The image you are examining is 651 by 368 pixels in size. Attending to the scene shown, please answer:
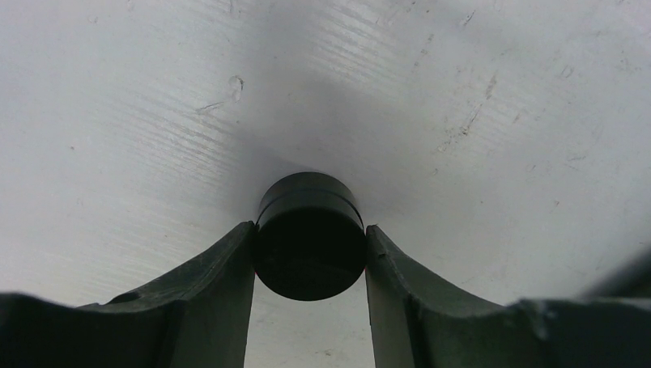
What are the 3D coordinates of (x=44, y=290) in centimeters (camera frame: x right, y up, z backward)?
(-13.6, -5.2, -16.5)

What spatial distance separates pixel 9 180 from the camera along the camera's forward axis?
0.142m

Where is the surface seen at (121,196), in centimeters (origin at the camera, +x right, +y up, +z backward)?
(-8.8, -0.6, -14.9)

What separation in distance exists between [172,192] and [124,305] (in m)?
0.094

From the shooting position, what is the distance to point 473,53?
0.139 meters

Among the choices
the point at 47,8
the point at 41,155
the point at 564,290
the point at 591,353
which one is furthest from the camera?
the point at 564,290

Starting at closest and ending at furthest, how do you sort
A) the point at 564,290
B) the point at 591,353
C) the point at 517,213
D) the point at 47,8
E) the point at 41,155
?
the point at 591,353 → the point at 47,8 → the point at 41,155 → the point at 517,213 → the point at 564,290

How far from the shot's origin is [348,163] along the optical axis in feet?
0.504

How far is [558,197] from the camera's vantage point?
0.563 feet

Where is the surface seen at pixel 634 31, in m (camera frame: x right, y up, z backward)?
(0.124, 0.061, -0.141)

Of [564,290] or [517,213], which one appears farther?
[564,290]

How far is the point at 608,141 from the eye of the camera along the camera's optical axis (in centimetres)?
16.1

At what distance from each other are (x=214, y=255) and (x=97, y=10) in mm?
95

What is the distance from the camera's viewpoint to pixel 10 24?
11.9 centimetres

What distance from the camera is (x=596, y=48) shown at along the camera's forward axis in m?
0.142

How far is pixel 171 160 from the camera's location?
14.5 centimetres

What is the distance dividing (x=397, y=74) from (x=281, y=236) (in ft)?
0.255

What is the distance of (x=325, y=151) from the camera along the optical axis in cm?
15.0

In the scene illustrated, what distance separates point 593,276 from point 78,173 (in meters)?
0.267

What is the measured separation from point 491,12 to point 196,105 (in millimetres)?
118

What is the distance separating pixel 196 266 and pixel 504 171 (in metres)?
0.139

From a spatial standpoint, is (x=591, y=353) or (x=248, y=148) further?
(x=248, y=148)

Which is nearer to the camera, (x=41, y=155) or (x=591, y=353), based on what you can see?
(x=591, y=353)
